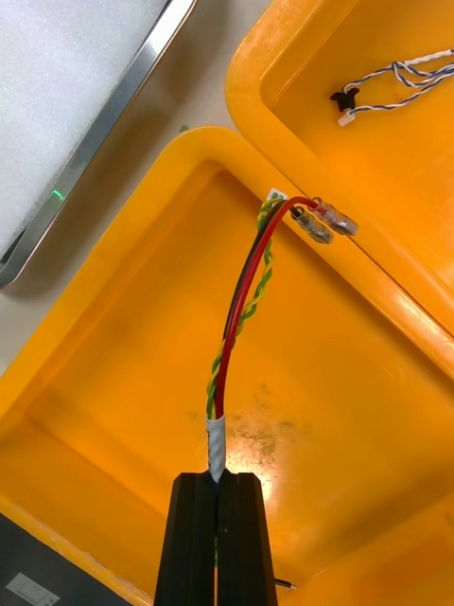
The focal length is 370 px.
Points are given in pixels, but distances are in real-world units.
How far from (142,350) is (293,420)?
0.127 metres

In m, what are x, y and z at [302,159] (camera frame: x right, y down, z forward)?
(0.037, -0.063, 0.165)

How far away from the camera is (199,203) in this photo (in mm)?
241

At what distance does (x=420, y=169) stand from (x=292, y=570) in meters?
0.353

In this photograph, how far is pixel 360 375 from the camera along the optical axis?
267 mm

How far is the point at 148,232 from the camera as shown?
19.0 centimetres

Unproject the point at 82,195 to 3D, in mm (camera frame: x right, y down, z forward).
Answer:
(-92, -72, 250)

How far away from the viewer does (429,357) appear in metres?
0.192

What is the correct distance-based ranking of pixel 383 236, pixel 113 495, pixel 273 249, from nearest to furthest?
1. pixel 383 236
2. pixel 273 249
3. pixel 113 495

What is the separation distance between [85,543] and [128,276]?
0.205m

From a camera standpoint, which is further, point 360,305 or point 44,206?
point 360,305

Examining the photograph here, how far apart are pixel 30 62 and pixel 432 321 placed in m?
0.269

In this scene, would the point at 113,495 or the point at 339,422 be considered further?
the point at 113,495

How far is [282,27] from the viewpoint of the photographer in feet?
0.489

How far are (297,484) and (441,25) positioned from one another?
320 millimetres

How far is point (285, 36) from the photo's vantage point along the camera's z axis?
0.492 ft

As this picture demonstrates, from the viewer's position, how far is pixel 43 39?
216 millimetres

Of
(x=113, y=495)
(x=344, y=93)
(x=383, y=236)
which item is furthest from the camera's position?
(x=113, y=495)

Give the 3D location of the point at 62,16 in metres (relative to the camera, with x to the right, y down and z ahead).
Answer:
(-0.089, -0.163, 0.211)

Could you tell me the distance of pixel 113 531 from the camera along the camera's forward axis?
0.986 ft

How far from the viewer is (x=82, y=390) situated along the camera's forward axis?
301 mm

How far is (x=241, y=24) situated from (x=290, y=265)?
142 millimetres

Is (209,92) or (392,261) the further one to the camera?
(209,92)
